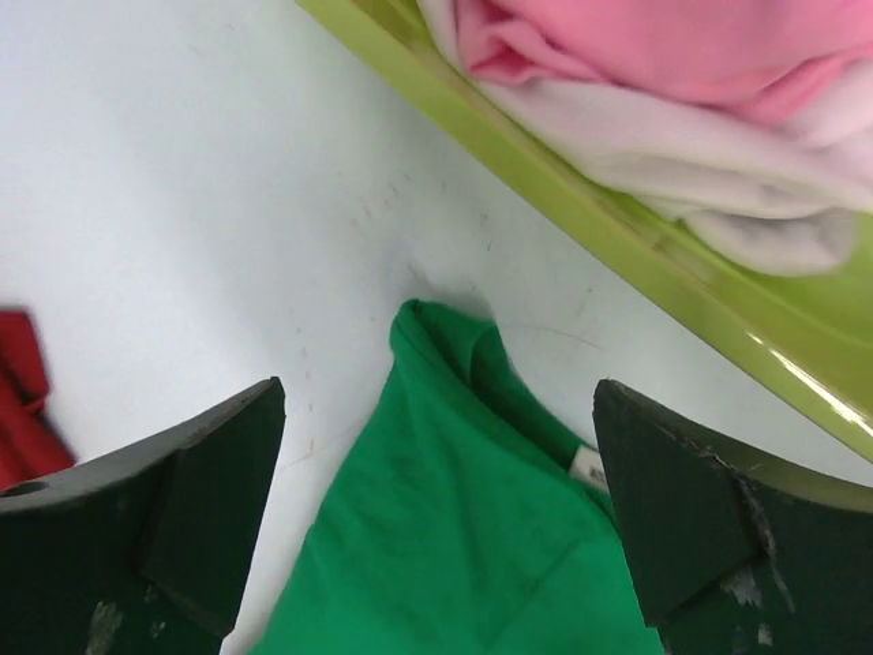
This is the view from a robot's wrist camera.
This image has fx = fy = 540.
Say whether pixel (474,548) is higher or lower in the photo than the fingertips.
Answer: In the photo, pixel (474,548) appears lower than the fingertips.
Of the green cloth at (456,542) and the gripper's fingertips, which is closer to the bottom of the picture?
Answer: The green cloth at (456,542) is nearer the bottom of the picture than the gripper's fingertips.
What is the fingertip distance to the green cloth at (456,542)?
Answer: I estimate 3.7 in.
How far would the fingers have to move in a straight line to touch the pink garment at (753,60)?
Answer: It measures 4.5 in.
